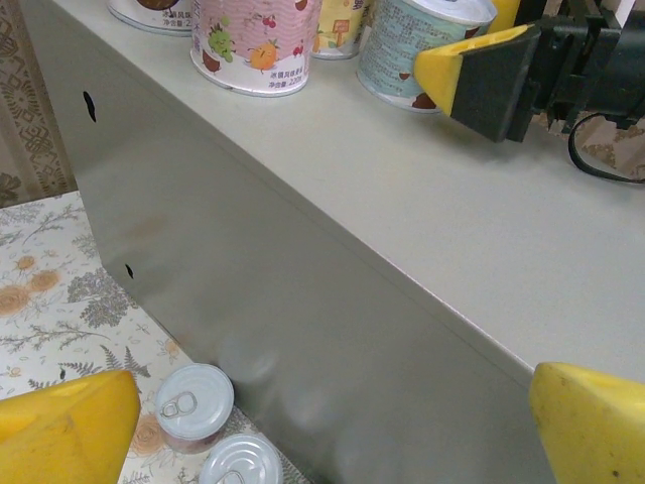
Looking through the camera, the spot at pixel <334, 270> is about 20.3 cm away.
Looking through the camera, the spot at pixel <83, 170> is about 37.4 cm away.
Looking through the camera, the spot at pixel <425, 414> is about 21.5 cm away.
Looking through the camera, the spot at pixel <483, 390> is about 17.7 cm away.
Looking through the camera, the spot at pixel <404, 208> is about 20.0 cm away.
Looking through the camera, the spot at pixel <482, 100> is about 22.2 cm away.
